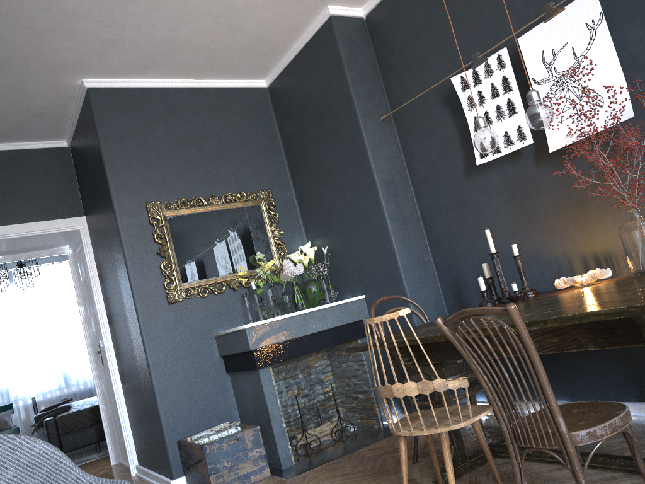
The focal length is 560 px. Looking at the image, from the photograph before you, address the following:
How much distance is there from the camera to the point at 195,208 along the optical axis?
428 cm

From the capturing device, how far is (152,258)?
4069 millimetres

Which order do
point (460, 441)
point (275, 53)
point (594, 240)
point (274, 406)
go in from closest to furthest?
point (460, 441) < point (594, 240) < point (274, 406) < point (275, 53)

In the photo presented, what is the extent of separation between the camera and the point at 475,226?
3.56 metres

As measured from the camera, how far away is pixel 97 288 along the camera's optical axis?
4883mm

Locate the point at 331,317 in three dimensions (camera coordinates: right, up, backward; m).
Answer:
(0.06, -0.48, -4.00)

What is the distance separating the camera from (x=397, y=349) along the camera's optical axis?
2.20 m

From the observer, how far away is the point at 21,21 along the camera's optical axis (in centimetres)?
327

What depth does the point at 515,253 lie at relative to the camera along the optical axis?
9.79 feet

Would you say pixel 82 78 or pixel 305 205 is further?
pixel 305 205

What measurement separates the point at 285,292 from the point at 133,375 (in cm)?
135

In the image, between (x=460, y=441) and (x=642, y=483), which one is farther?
(x=460, y=441)

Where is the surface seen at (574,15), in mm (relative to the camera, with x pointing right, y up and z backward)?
(1224, 1142, -2709)

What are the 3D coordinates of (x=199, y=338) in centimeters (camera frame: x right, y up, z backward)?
(-91, -65, -411)

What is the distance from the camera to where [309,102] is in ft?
14.4

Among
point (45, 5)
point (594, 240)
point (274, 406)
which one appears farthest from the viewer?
point (274, 406)

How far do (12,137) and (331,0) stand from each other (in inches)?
115

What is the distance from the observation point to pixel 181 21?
3684 millimetres

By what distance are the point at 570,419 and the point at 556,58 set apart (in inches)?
74.3

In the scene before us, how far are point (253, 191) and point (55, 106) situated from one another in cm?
167

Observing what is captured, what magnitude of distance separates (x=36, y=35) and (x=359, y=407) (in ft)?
11.0

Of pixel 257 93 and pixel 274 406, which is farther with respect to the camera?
pixel 257 93

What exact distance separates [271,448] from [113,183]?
2182 mm
